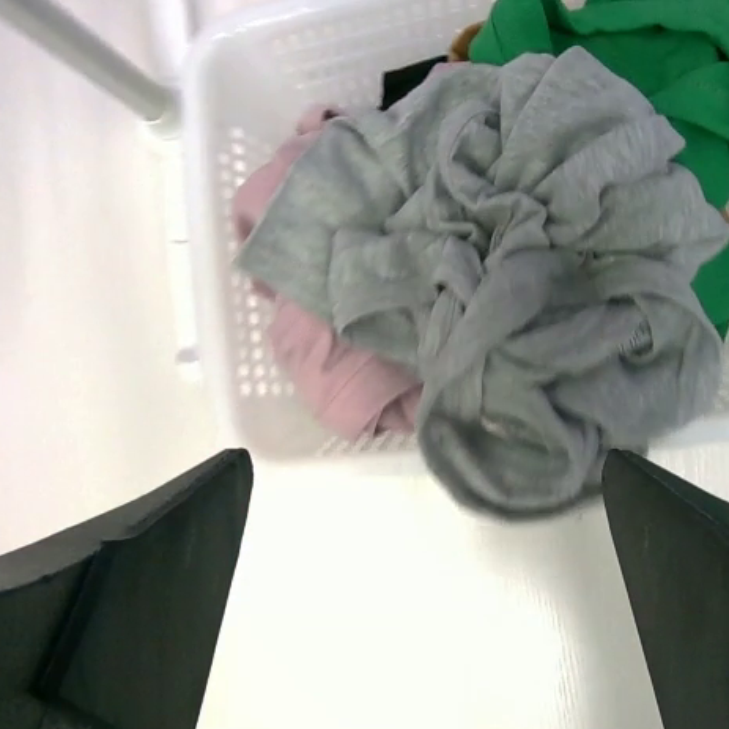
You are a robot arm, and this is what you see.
Given the green garment at 698,52 and the pink garment at 358,394, the closer one to the gripper is the pink garment.
